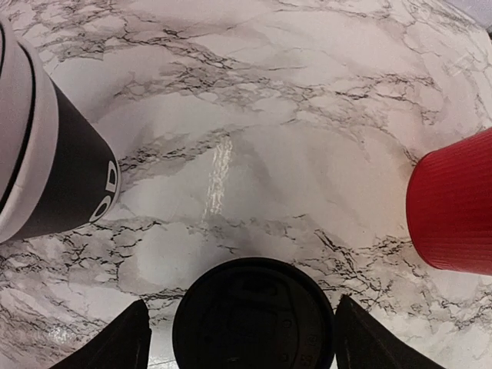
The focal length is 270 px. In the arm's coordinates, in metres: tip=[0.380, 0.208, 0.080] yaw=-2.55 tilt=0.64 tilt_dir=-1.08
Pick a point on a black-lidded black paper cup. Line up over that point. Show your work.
Black-lidded black paper cup: at (65, 181)
Spot straight below the gripper: (237, 298)
Gap right in the picture ≈ -0.071 m
Gap up in the picture ≈ 0.052 m
Picture right, in the arm's axes = (cos(yaw), sin(yaw)) = (cos(-2.55), sin(-2.55)) = (-0.830, -0.558)
Picture up, in the arm's axes = (-sin(yaw), cos(yaw)) = (0.558, -0.830)
Move = gap right × picture right + gap up × picture up = -0.071 × (-0.830, -0.558) + 0.052 × (0.558, -0.830) = (0.088, -0.004) m
Target = tip + move = (0.380, 0.208) + (0.088, -0.004) = (0.468, 0.204) m
Distance to move = √(0.088² + (-0.004)²) = 0.088 m
Lined up before the move (within 0.02 m)? 0.088 ≥ 0.02, so no
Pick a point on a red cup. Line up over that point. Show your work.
Red cup: at (450, 186)
Spot straight below the gripper: (237, 298)
Gap right in the picture ≈ 0.141 m
Gap up in the picture ≈ 0.055 m
Picture right, in the arm's axes = (cos(yaw), sin(yaw)) = (cos(-2.55), sin(-2.55)) = (-0.830, -0.558)
Picture up, in the arm's axes = (-sin(yaw), cos(yaw)) = (0.558, -0.830)
Move = gap right × picture right + gap up × picture up = 0.141 × (-0.830, -0.558) + 0.055 × (0.558, -0.830) = (-0.086, -0.124) m
Target = tip + move = (0.380, 0.208) + (-0.086, -0.124) = (0.294, 0.084) m
Distance to move = √((-0.086)² + (-0.124)²) = 0.151 m
Lined up before the move (within 0.02 m)? 0.151 ≥ 0.02, so no
